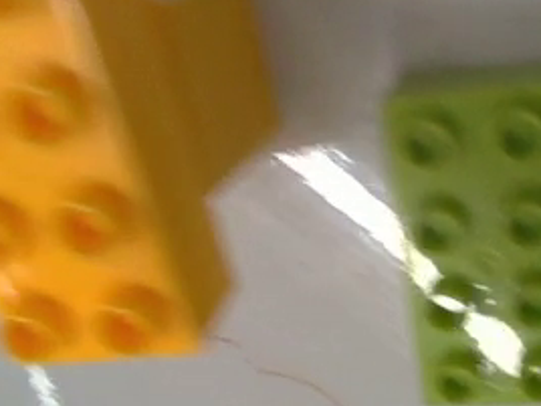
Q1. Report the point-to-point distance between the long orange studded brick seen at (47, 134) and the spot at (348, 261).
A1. Around 7.8 cm

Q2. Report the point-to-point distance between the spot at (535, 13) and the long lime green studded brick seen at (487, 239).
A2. Around 4.2 cm

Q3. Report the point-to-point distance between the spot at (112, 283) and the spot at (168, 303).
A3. Around 0.8 cm

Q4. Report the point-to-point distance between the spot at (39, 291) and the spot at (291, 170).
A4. Around 6.2 cm

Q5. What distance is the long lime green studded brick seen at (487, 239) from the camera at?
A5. Around 13.7 cm

